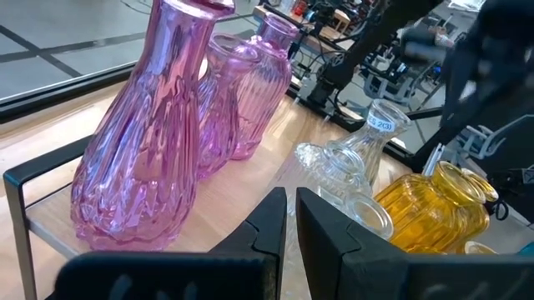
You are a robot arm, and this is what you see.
<question>how do i move the hand so it points straight at the yellow vase seen at <432, 205>, left/right and up/down</question>
<answer>right: 10.5 centimeters; down: 4.4 centimeters</answer>
<question>The pink vase seen at <264, 84> within 7 centimeters of the fingers' ends?</question>
<answer>no</answer>
<question>How much does the wrist need to advance for the fingertips to be even with the yellow vase seen at <432, 205>?</question>
<answer>roughly 6.8 centimeters</answer>
